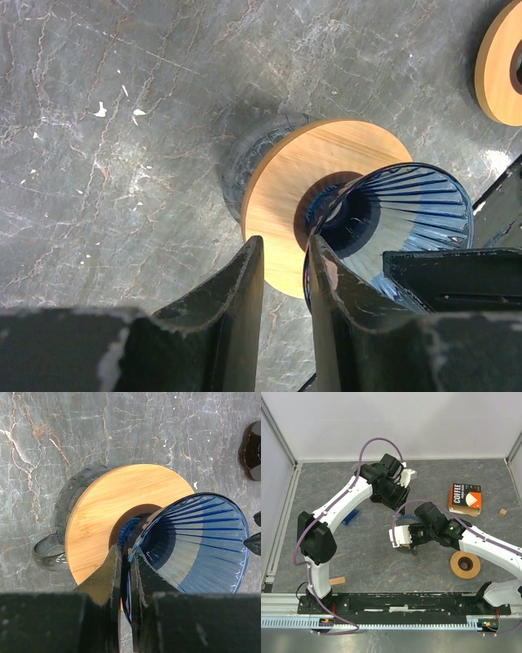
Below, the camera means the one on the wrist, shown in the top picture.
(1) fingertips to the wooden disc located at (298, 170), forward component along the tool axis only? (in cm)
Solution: 6.2 cm.
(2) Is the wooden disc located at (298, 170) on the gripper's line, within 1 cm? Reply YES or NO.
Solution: NO.
